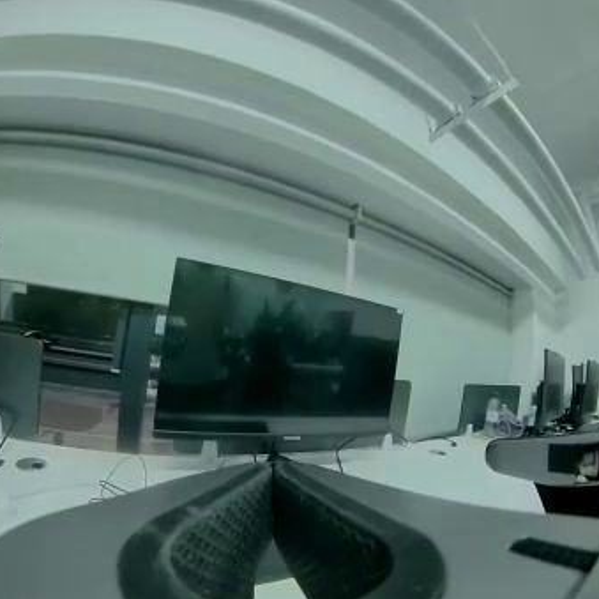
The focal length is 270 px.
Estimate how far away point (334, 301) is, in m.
0.645
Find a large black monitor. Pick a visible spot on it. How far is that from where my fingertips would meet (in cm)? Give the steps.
Where the fingertips would meet: pixel (290, 457), depth ≈ 11.0 cm
Large black monitor: pixel (269, 357), depth ≈ 58.3 cm
Ahead = object depth - fingertip depth = 58.3 - 11.0 = 47.3 cm
Right of the fingertips ≈ -1.3 cm
Down from the fingertips ≈ 0.0 cm
Distance = √(ahead² + right² + down²) = √(47.3² + (-1.3)² + 0.0²) = 47.3 cm
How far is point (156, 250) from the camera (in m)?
0.891
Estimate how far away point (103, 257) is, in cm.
81.9
